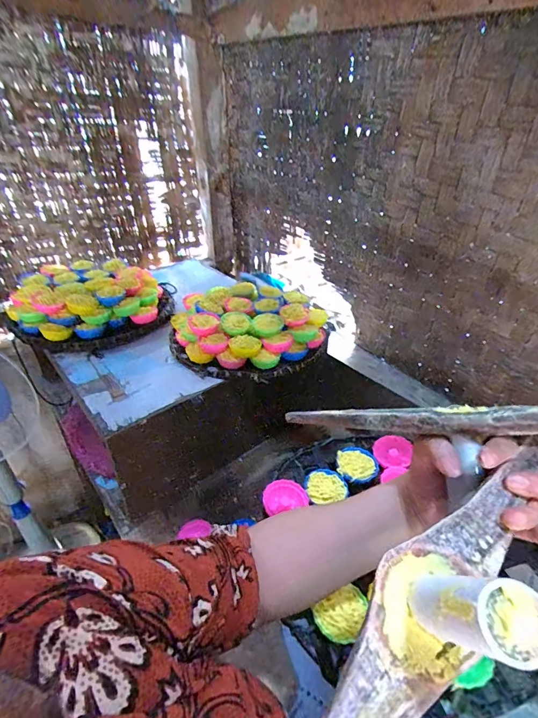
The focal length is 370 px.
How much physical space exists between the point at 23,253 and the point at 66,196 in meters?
0.218

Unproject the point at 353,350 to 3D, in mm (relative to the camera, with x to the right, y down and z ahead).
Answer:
(241, -24, 1071)

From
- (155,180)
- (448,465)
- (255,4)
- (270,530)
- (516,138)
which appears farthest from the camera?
(155,180)

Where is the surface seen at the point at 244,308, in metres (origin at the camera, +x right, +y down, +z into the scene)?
(-0.052, -0.106, 0.791)

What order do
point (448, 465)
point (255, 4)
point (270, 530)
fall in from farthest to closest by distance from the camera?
point (255, 4) > point (270, 530) > point (448, 465)

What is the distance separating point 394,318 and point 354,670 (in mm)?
841

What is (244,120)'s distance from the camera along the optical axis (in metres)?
1.133

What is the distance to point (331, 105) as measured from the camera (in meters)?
0.886

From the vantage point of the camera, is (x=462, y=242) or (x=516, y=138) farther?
(x=462, y=242)

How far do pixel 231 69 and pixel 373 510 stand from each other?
4.077ft

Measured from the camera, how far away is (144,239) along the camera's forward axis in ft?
4.396

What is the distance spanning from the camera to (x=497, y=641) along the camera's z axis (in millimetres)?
154

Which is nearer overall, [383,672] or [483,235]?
[383,672]

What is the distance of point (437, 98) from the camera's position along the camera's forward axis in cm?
67.9

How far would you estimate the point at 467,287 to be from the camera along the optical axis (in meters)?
0.762

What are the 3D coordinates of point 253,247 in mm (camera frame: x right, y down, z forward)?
(-59, -414, 1387)

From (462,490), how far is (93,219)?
1309 millimetres

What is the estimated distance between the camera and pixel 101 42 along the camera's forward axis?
954mm

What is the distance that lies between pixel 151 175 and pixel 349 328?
0.832 meters

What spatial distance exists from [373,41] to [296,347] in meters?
0.626

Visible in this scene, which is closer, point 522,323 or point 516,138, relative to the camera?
point 516,138

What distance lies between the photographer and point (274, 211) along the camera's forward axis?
3.994 feet

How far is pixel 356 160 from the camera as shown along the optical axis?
888 mm
